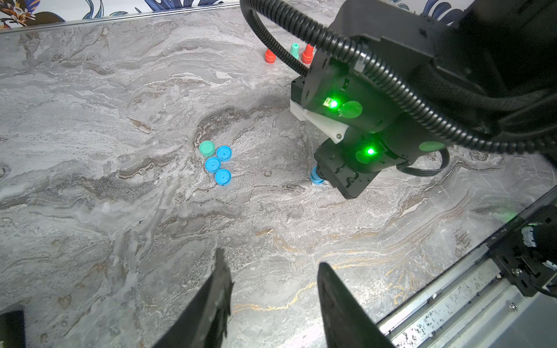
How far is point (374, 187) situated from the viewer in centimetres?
35.4

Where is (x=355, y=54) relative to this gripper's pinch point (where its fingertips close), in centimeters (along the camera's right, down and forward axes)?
(4.3, -10.5, 0.8)

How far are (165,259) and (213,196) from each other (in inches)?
3.99

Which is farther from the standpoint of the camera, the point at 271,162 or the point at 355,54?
the point at 271,162

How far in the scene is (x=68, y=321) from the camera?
0.755 ft

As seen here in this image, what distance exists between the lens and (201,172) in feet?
1.065

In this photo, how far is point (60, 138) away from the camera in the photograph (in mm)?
320

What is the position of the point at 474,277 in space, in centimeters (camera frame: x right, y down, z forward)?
(31.7, 16.9, 30.8)

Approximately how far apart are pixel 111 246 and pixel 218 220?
0.142 meters

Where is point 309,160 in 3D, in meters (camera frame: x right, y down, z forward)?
(0.065, -0.006, 0.360)

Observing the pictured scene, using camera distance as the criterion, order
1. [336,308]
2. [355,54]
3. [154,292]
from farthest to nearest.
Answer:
[154,292] → [355,54] → [336,308]

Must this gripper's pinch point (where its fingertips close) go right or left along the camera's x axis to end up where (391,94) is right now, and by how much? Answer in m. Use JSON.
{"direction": "right", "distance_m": 0.066}

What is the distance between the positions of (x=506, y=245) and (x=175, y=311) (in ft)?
1.705

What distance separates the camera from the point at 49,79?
36.4 centimetres

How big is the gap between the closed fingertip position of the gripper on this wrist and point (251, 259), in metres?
0.204

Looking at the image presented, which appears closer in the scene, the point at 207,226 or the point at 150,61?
the point at 207,226

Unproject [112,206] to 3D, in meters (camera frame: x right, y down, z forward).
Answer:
(-0.238, 0.060, 0.287)

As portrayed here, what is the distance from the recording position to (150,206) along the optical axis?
29.3 cm

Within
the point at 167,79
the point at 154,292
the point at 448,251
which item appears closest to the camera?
the point at 154,292

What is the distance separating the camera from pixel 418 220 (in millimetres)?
337

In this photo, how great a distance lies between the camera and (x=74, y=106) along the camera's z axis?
347 mm

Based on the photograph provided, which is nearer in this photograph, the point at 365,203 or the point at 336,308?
the point at 336,308

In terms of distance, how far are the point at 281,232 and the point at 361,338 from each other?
254mm

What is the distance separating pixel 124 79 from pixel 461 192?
685 millimetres

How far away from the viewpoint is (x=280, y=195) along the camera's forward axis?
326 millimetres

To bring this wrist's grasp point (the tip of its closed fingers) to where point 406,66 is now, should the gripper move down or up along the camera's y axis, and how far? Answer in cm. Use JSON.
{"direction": "up", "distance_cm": 10.2}

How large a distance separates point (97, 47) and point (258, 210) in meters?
0.469
